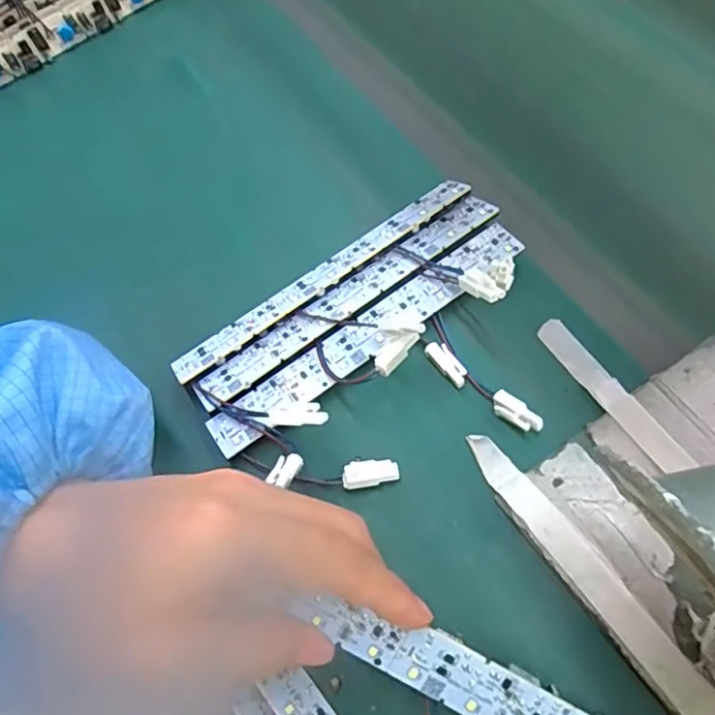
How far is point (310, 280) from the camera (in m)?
0.32
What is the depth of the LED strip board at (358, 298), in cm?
31.8
